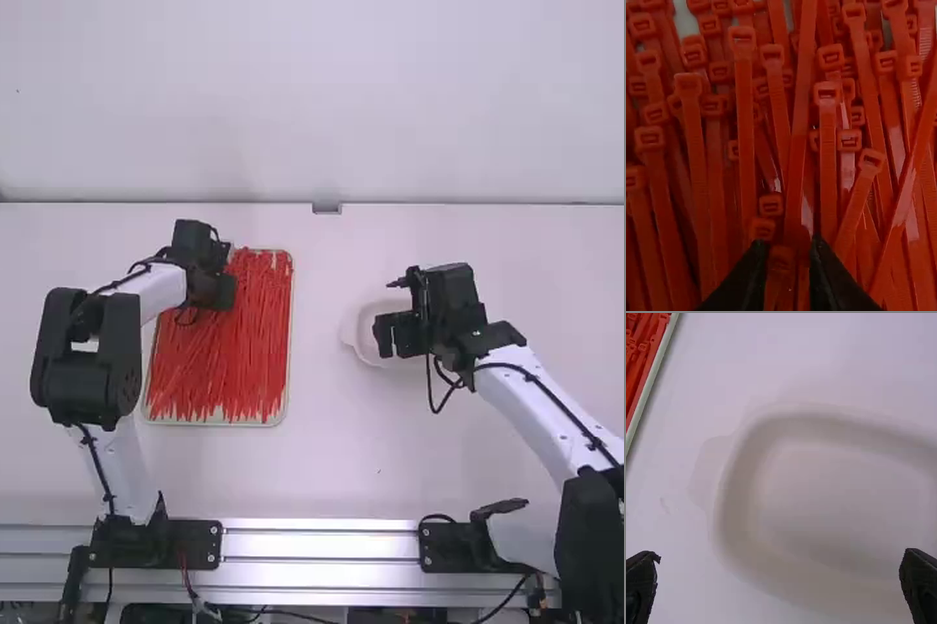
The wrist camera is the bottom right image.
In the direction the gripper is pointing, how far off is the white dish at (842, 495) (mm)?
The forward distance from the fingertips along the approach axis to the white dish at (842, 495) is 120 millimeters.
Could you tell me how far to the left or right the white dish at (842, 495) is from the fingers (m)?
Centering the tool tip on the white dish at (842, 495) calls for a sideways translation of 0.055 meters to the right.
